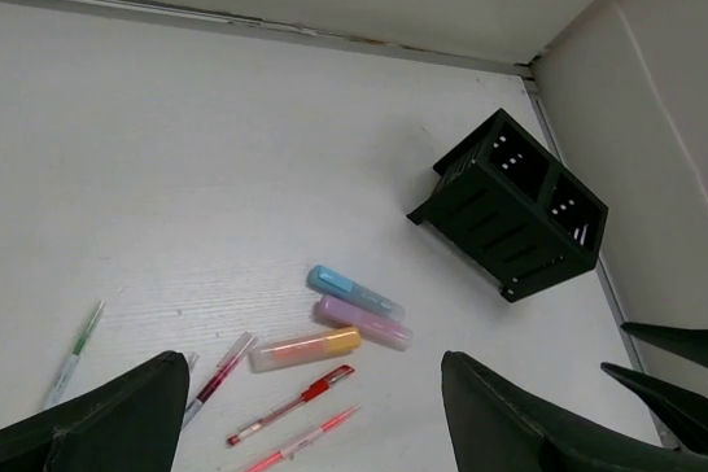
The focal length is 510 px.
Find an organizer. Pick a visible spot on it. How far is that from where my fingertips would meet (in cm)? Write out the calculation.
Where the fingertips would meet: pixel (313, 361), depth ≈ 14.9 cm
Organizer: pixel (506, 201), depth ≈ 55.3 cm
Ahead = object depth − fingertip depth = 55.3 − 14.9 = 40.4 cm
Right of the fingertips ≈ 19.5 cm
Down from the fingertips ≈ -13.0 cm
Distance = √(ahead² + right² + down²) = √(40.4² + 19.5² + (-13.0)²) = 46.7 cm
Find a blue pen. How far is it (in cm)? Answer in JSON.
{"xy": [324, 279], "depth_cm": 53.9}
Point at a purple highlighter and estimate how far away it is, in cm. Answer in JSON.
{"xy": [383, 330], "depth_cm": 56.2}
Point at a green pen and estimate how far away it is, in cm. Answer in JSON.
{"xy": [65, 372], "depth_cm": 41.4}
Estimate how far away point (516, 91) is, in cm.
83.9
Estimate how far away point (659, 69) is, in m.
0.744
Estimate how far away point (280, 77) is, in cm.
61.7
